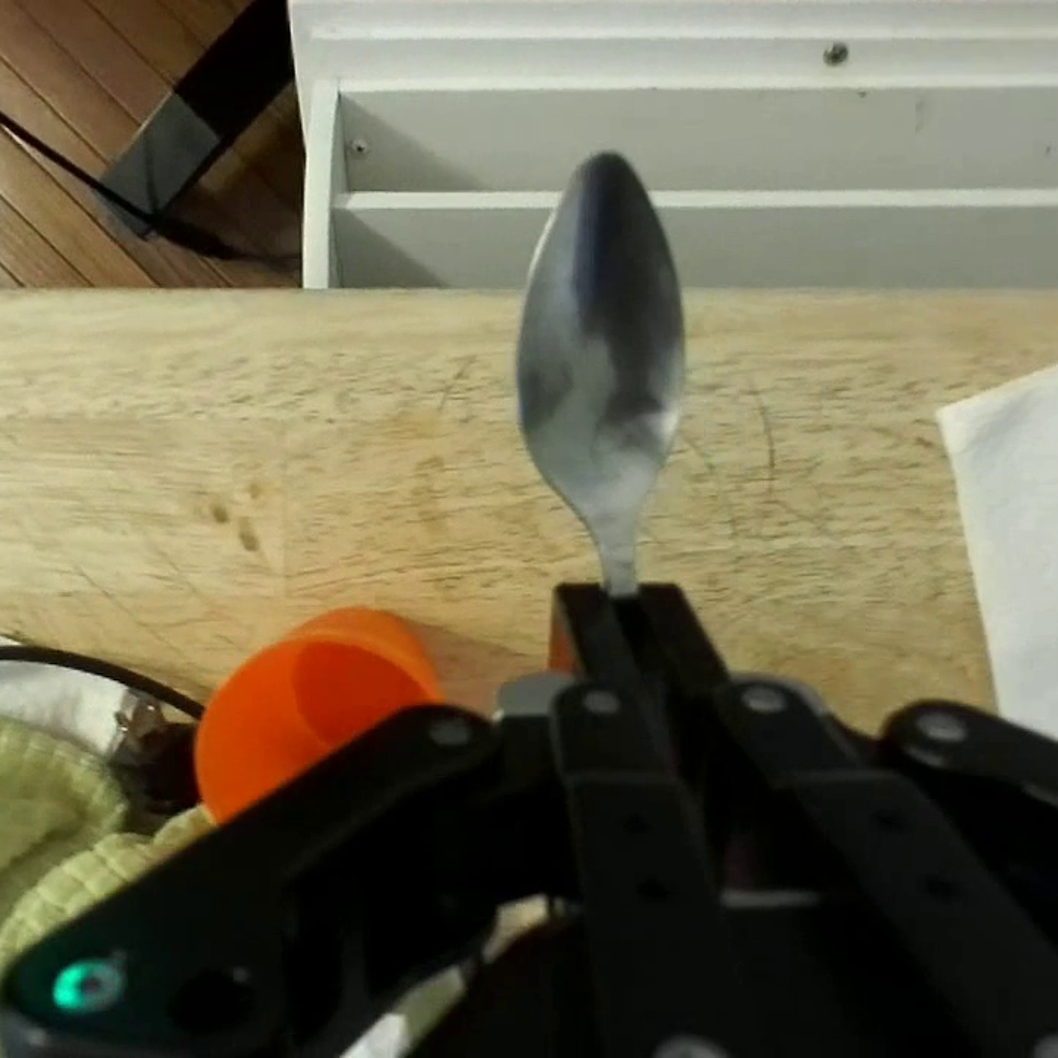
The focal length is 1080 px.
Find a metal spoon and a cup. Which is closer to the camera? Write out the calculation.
Metal spoon: pixel (603, 338), depth ~ 15.2 cm
Cup: pixel (268, 728), depth ~ 34.2 cm
Compare the depths: 15.2 < 34.2
Answer: metal spoon
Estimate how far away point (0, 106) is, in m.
1.228
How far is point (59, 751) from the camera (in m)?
0.388
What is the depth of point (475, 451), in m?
0.378
